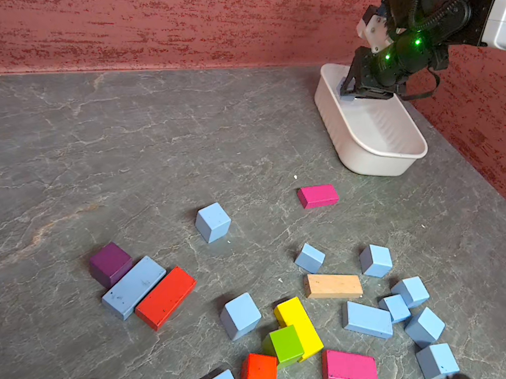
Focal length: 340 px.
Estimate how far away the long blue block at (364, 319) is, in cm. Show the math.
Physical size ≈ 6.3 cm
Opposite edges: (344, 314), (392, 326)
Size in the image = √((392 − 344)² + (326 − 314)²) = 49 px
Depth = focal length × physical size / size in the image = 340 × 6.3 / 49 = 43.7 cm
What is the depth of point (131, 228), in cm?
40.7
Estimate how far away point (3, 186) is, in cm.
38.8
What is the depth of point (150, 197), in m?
0.441
